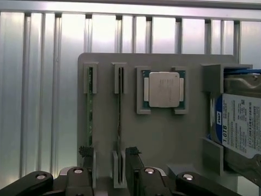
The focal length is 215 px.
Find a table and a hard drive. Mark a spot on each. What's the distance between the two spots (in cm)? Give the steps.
Table: at (7, 93), depth ≈ 27.6 cm
Hard drive: at (247, 126), depth ≈ 20.5 cm
Difference in the image plane ≈ 26.2 cm
Depth difference = 27.6 - 20.5 = 7.1 cm
Distance = √(difference in the image plane² + depth difference²) = √(26.2² + 7.1²) = 27.1 cm
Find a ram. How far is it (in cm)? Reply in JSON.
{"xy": [118, 109], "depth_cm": 26.0}
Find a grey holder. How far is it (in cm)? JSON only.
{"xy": [154, 131], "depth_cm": 27.2}
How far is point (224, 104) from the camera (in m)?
0.24
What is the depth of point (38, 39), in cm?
27.9
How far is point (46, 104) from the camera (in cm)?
27.7
